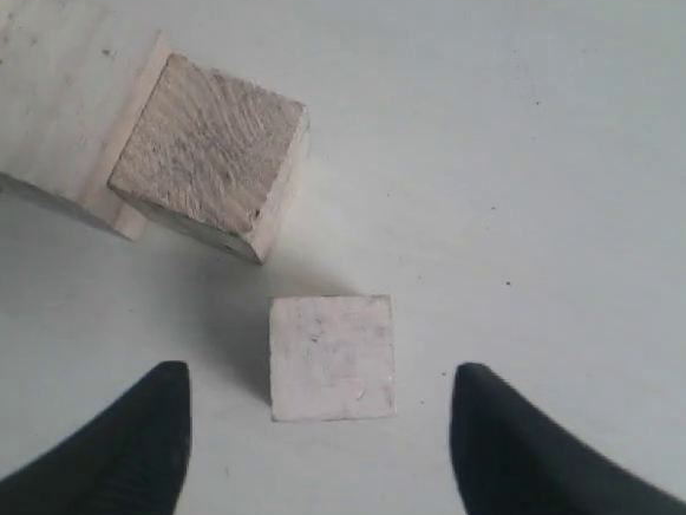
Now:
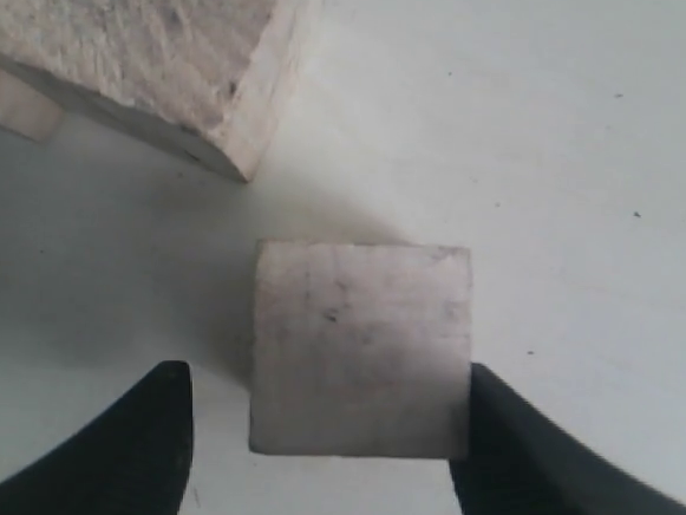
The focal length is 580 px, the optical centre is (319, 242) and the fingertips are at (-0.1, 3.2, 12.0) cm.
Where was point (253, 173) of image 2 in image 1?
[265, 258]
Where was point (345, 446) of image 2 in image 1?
[327, 413]
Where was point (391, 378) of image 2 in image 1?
[350, 372]
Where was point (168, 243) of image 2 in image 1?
[211, 304]
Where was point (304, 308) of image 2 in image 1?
[297, 335]
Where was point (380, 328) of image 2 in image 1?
[342, 344]
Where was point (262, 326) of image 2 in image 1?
[275, 347]
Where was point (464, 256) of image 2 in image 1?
[386, 300]
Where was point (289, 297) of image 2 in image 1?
[289, 329]
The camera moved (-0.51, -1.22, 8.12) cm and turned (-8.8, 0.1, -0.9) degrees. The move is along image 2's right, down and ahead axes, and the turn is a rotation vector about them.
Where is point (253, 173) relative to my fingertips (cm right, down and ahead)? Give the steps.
In image 1: (265, 258)
Lens distortion: small
With the camera's turn undone = (265, 258) rotated by (8.8, -0.1, 0.9) degrees = (264, 168)
Shift in x = 264 - 253 = 11 px
Pixels from centre = 264 - 319 = -55 px
Depth = (focal length × move right - pixels from centre × move ahead) / shift = (580 × (-0.51) - (-55) × 8.12) / 11 = (-295.8 - (-446.6)) / 11 = 150.8 / 11 = 13.7 cm
Right of the camera = (x - centre x) × depth / focal length = (253 - 319) × 13.7 / 580 = -1.6 cm
Down from the camera = (y - centre y) × depth / focal length = (173 - 242) × 13.7 / 580 = -1.6 cm
From the fingertips = (right, down, depth) - fingertips = (-1.6, -1.6, 13.7) - (-0.1, 3.2, 12.0) = (-1.5, -4.8, 1.7) cm
If I closed now, would that point be between the fingertips? no
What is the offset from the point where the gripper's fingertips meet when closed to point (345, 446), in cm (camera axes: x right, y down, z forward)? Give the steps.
In image 1: (327, 413)
Lens distortion: small
With the camera's turn undone = (327, 413) rotated by (8.8, -0.1, 0.9) degrees = (324, 320)
Shift in y = 320 - 446 = -126 px
Pixels from centre = 320 - 242 = 78 px
Depth = (focal length × move down - pixels from centre × move ahead) / shift = (580 × (-1.22) - 78 × 8.12) / (-126) = (-707.6 - 633.36) / (-126) = -1340.96 / (-126) = 10.6 cm
Right of the camera = (x - centre x) × depth / focal length = (345 - 319) × 10.6 / 580 = 0.5 cm
Down from the camera = (y - centre y) × depth / focal length = (446 - 242) × 10.6 / 580 = 3.7 cm
From the fingertips = (right, down, depth) - fingertips = (0.5, 3.7, 10.6) - (-0.1, 3.2, 12.0) = (0.6, 0.5, -1.4) cm
If I closed now, would that point be between the fingertips? yes
